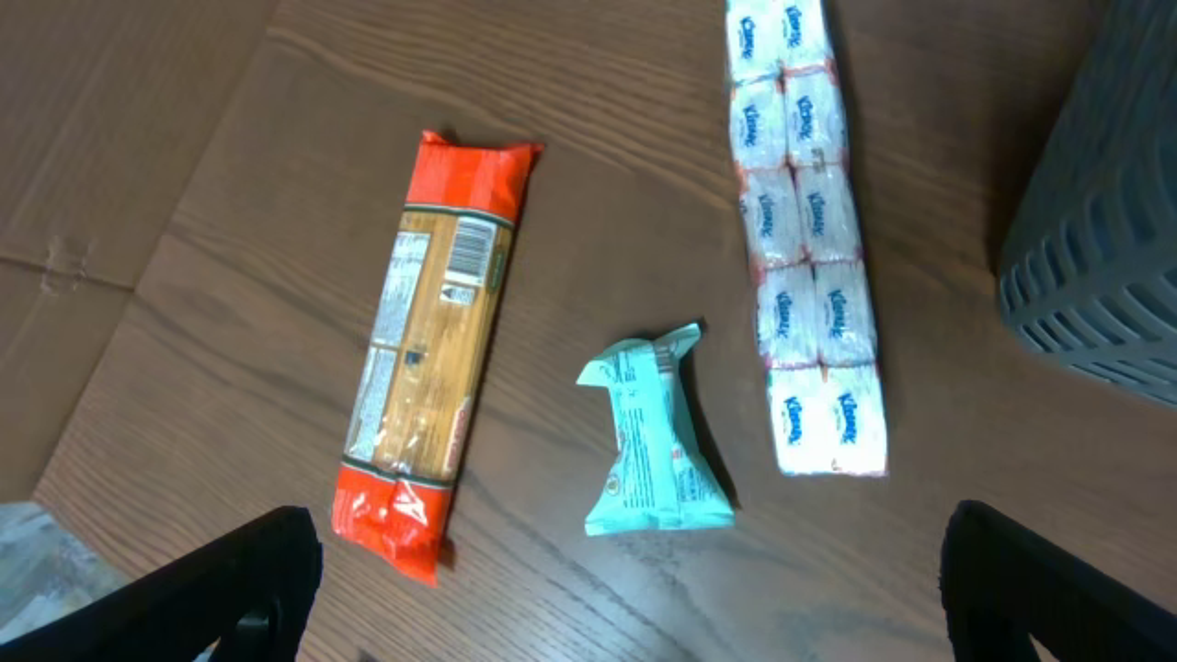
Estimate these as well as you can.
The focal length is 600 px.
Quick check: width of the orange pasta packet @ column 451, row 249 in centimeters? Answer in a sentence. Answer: A grasp on the orange pasta packet @ column 451, row 249 requires a jaw opening of about 7.8 cm.
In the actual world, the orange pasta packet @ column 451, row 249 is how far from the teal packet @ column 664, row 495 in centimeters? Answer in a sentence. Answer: Taking depth into account, the orange pasta packet @ column 451, row 249 and the teal packet @ column 664, row 495 are 21.1 cm apart.
